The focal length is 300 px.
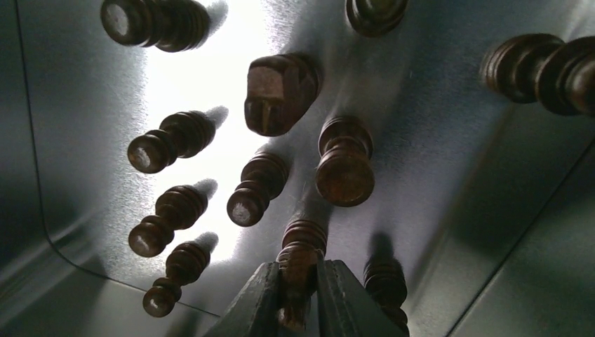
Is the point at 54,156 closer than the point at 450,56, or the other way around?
the point at 450,56

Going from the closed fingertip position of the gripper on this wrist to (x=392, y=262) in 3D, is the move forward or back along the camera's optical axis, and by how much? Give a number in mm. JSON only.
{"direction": "forward", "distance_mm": 18}

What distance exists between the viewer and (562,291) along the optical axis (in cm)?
10.5

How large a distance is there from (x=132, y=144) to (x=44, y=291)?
0.096 metres

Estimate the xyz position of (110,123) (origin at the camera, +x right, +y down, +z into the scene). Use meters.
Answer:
(-0.069, -0.017, 0.109)

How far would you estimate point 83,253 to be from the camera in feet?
0.451

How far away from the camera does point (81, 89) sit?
10.6 centimetres

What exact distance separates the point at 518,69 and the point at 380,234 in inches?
2.55

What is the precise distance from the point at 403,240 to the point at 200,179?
0.078 m

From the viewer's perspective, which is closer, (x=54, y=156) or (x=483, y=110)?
(x=483, y=110)

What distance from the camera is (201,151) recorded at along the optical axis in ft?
0.354

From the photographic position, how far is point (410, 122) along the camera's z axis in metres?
0.093

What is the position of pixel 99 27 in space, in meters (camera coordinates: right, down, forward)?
(-0.064, -0.046, 0.096)

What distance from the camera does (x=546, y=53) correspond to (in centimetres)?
6.7

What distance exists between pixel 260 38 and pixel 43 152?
100 millimetres

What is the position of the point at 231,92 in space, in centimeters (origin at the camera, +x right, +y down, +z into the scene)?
(-2.2, -2.6, 9.8)

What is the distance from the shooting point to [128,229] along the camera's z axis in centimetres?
12.8

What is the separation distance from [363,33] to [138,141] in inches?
2.66

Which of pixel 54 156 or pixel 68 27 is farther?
pixel 54 156

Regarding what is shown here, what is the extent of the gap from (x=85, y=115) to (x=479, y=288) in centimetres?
15.9

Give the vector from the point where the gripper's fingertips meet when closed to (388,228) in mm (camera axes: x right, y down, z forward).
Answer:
(30, -13, 13)

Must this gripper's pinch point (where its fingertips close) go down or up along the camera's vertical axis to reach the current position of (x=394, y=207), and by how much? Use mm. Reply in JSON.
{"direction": "up", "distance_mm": 21}

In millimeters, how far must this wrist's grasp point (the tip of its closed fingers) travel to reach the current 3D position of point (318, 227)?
21

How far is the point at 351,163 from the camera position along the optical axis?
0.069 m

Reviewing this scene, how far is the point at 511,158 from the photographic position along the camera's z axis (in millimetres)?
92
